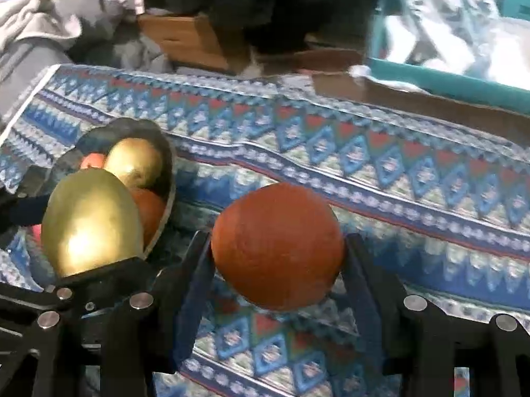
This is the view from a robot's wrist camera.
From the camera, which is not to the right of the other, the yellow pear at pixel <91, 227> or the dark orange fruit at pixel <277, 243>?
the yellow pear
Suppose the dark orange fruit at pixel <277, 243> stays put and the yellow pear is blown toward it. Would the yellow pear drift to the right in the photo?
yes
